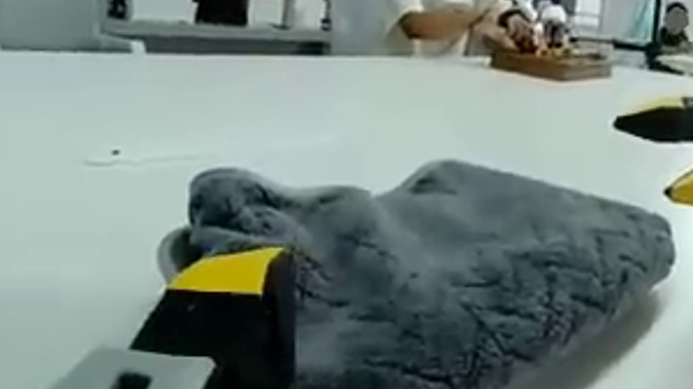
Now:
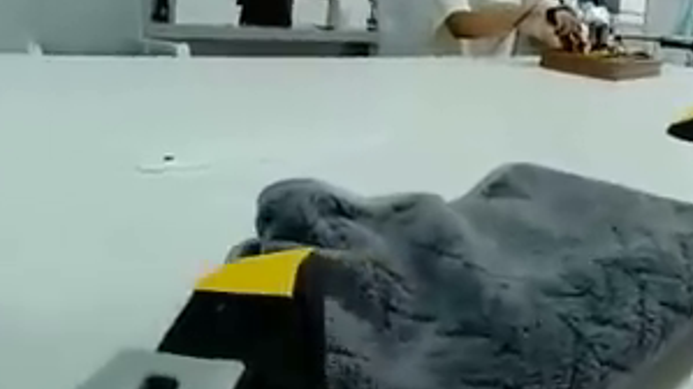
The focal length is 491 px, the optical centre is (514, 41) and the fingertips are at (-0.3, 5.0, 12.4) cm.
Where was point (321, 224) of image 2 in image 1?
[246, 211]
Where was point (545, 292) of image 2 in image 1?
[453, 282]
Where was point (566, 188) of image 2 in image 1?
[491, 185]
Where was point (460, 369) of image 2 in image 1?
[364, 351]
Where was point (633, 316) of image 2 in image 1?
[540, 307]
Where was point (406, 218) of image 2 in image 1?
[330, 210]
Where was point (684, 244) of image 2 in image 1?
[600, 239]
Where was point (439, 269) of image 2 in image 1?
[355, 258]
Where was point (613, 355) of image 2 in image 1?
[516, 344]
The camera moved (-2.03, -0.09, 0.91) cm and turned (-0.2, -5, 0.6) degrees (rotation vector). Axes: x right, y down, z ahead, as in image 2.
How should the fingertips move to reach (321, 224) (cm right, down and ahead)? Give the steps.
In image 1: (246, 211)
Lens distortion: too large to triangulate
Depth by eye ≈ 19.4 cm
Right of the camera ≈ -8.5 cm
Down from the camera ≈ 8.1 cm
From the fingertips = (right, down, depth) − fingertips = (-8.5, 8.1, 19.4) − (-0.3, 5.0, 12.4) = (-8.2, 3.1, 7.0) cm
Between the fingers? no
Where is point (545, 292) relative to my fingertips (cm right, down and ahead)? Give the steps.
In image 1: (453, 282)
Lens distortion: too large to triangulate
Depth by eye ≈ 17.4 cm
Right of the camera ≈ 1.2 cm
Down from the camera ≈ 9.9 cm
From the fingertips = (right, down, depth) − fingertips = (1.2, 9.9, 17.4) − (-0.3, 5.0, 12.4) = (1.5, 4.9, 5.0) cm
Between the fingers? no
